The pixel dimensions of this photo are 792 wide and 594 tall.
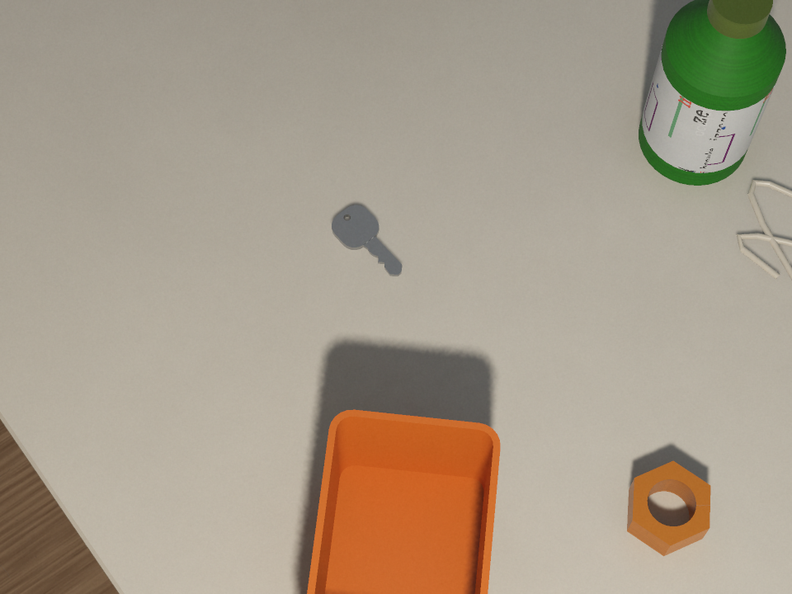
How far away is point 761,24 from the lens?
79.2 cm

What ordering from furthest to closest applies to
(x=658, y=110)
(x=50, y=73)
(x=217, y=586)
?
(x=50, y=73), (x=658, y=110), (x=217, y=586)

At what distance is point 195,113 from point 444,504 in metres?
0.27

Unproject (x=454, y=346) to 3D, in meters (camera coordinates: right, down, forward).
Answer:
(0.031, 0.027, 0.863)

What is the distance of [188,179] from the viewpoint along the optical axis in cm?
90.3

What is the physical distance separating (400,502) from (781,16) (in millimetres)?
374

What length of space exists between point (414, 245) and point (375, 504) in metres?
0.15

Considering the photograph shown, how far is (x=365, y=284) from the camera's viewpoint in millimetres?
878

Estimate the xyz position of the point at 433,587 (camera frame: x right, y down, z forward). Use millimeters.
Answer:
(19, 145, 807)

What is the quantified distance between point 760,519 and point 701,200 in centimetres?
18.4

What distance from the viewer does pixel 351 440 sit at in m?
0.80

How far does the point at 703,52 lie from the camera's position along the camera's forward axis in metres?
0.81

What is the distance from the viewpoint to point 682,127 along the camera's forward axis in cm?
85.5

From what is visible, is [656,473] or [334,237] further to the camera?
[334,237]

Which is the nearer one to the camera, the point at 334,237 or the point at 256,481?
the point at 256,481

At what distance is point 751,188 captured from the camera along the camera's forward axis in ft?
2.95

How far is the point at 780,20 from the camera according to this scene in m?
0.95

